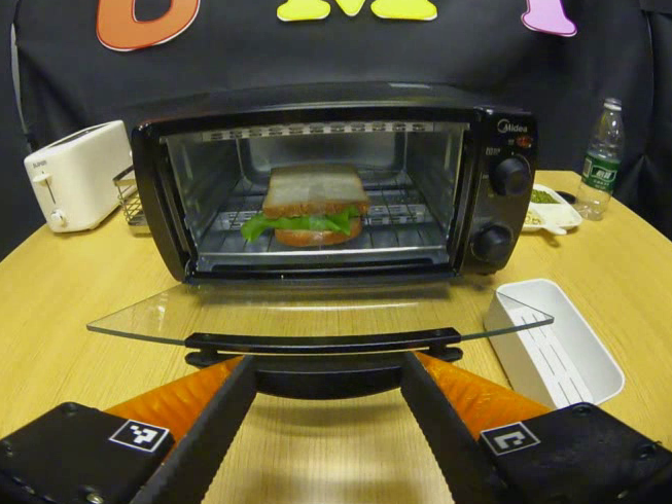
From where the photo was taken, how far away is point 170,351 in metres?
0.248

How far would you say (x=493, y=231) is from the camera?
0.263 m

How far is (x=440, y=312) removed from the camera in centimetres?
28.5

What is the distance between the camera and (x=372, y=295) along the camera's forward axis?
0.309 meters

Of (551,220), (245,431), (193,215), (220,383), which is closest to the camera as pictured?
(220,383)

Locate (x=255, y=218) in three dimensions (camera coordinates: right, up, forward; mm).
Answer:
(-74, 34, 296)

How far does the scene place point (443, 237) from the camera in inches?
11.63

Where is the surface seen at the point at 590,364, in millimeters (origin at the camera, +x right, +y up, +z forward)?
(197, -107, 186)

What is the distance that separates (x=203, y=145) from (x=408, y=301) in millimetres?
266

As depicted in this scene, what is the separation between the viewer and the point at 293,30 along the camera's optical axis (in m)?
0.504

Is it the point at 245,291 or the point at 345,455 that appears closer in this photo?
the point at 345,455

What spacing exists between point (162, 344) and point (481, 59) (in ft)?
2.511

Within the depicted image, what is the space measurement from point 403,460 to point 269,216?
0.246 m

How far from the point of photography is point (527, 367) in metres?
0.187

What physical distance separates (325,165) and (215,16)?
0.495m

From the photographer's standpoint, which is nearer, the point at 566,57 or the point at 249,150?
the point at 249,150

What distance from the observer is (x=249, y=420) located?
200mm
